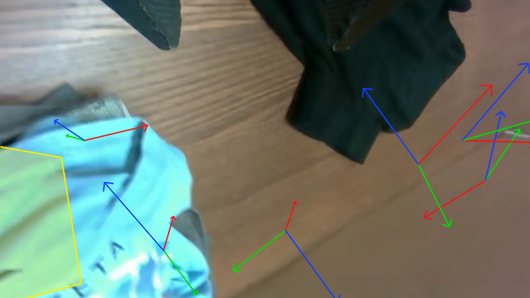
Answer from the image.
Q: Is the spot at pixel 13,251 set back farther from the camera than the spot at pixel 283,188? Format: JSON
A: {"result": false}
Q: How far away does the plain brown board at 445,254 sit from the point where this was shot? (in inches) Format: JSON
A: {"result_in": 21.0}
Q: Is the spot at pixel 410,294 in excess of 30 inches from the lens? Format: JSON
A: {"result": false}
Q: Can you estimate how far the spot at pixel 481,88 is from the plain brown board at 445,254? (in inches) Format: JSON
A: {"result_in": 17.9}
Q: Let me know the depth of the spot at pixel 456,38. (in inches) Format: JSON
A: {"result_in": 24.8}
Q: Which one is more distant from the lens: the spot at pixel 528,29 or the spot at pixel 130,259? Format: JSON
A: {"result": "spot at pixel 528,29"}
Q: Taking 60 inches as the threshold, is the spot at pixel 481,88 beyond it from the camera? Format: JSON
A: {"result": false}
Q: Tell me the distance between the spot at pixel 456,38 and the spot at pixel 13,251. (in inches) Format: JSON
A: {"result_in": 28.4}
